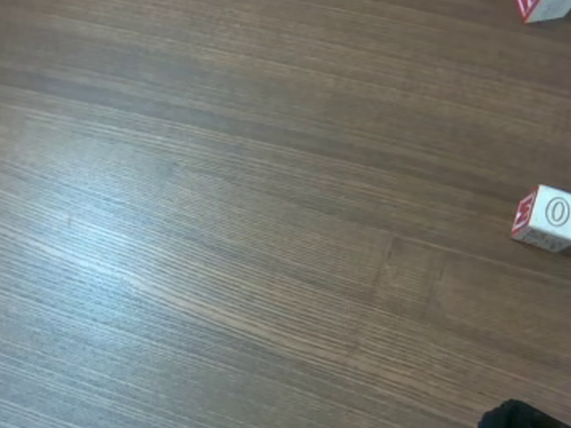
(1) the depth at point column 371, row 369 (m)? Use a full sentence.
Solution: Relative to the camera, point column 371, row 369 sits at a depth of 0.341 m.
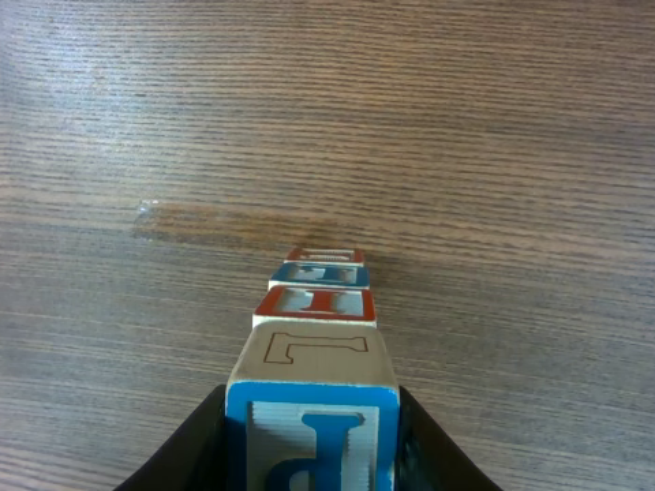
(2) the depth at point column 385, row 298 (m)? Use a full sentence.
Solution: Relative to the camera, point column 385, row 298 sits at a depth of 0.194 m.
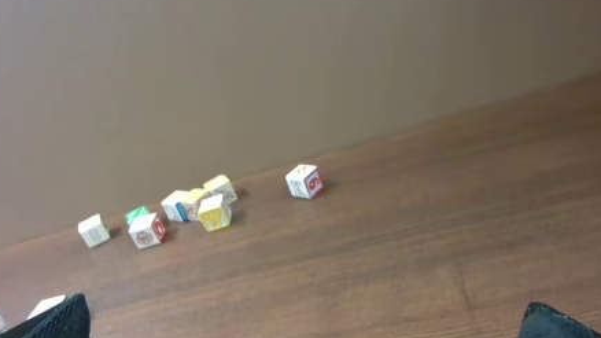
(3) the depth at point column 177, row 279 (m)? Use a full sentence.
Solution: Relative to the camera, point column 177, row 279 sits at a depth of 0.474 m.
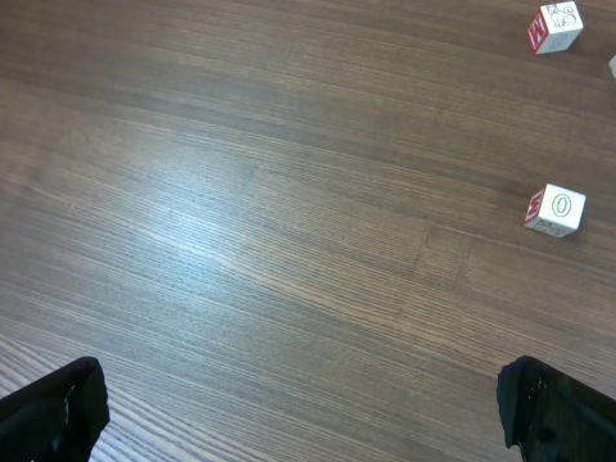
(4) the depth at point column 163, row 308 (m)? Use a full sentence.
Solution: Relative to the camera, point column 163, row 308 sits at a depth of 0.358 m.
